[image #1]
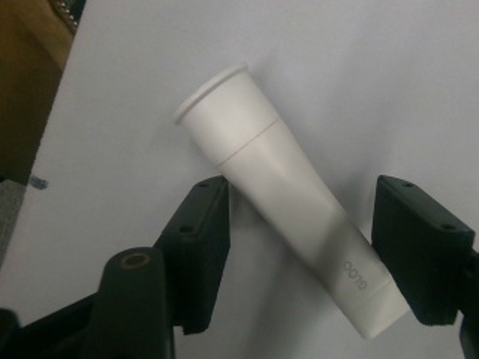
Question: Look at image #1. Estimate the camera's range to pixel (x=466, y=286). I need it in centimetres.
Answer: 5.7

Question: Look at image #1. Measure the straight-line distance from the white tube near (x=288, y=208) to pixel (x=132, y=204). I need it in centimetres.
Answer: 5.9

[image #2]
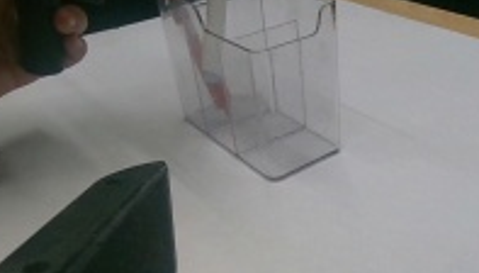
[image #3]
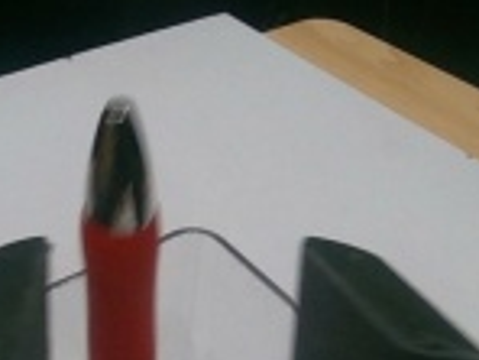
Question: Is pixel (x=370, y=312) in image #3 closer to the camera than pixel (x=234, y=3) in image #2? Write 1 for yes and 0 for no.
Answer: 1

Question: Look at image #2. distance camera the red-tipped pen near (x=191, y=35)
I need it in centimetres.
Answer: 35.1

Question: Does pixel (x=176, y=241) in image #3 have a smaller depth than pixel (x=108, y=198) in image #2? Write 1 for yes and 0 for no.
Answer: 0

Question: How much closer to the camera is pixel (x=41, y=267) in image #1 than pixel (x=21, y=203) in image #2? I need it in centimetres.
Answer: 22.8

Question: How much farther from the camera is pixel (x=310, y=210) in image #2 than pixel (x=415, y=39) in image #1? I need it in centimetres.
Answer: 20.4

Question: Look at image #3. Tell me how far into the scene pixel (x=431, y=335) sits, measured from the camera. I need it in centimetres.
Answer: 7.7

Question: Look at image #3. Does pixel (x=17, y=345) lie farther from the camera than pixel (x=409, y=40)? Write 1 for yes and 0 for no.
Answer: 0

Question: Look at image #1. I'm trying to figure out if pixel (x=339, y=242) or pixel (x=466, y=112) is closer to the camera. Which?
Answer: pixel (x=339, y=242)

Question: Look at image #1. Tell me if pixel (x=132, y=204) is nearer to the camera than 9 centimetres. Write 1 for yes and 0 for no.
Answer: 0

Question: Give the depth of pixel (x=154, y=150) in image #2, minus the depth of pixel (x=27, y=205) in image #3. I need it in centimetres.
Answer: 7.2

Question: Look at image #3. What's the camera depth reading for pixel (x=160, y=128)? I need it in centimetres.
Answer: 38.8

